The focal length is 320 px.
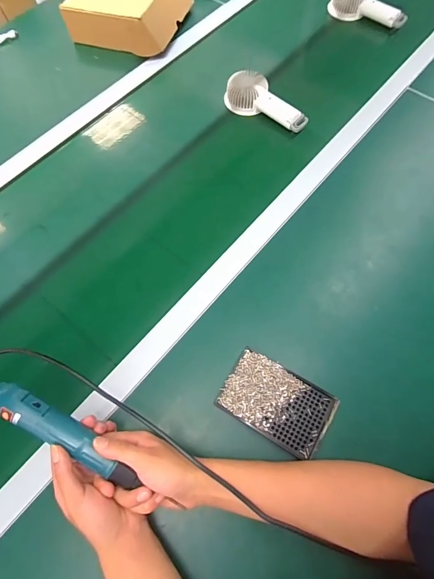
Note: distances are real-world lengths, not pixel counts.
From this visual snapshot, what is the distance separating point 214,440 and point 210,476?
0.258 ft

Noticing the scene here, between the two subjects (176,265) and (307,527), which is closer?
(307,527)

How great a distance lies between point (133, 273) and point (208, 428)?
259 mm

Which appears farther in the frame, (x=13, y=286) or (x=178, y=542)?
(x=13, y=286)

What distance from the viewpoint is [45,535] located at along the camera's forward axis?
1.329 ft

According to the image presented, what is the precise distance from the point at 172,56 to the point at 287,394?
2.447 feet

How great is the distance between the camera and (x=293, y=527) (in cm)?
34.1

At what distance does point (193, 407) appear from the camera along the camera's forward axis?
1.504ft

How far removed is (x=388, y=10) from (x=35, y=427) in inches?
40.66

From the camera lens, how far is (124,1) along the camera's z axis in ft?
2.28

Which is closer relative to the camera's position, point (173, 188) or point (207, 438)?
point (207, 438)

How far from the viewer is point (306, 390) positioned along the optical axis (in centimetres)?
43.2

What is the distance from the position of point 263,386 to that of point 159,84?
2.137 ft

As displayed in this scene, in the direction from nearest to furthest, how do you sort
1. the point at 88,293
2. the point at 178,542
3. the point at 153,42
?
the point at 178,542 < the point at 88,293 < the point at 153,42

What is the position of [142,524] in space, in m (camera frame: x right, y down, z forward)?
(-0.083, 0.260, 0.360)

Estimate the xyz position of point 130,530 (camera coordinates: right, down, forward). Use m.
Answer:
(-0.092, 0.256, 0.345)

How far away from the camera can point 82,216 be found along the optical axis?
59.6 centimetres

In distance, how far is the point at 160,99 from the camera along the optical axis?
67.4 cm

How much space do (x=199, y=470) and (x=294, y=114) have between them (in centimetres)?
61.5

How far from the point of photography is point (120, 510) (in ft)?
1.15

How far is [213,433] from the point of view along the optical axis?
43.9cm

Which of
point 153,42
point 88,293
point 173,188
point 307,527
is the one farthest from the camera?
point 153,42

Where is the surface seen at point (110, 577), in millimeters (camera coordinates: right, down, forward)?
(-105, 286, 322)
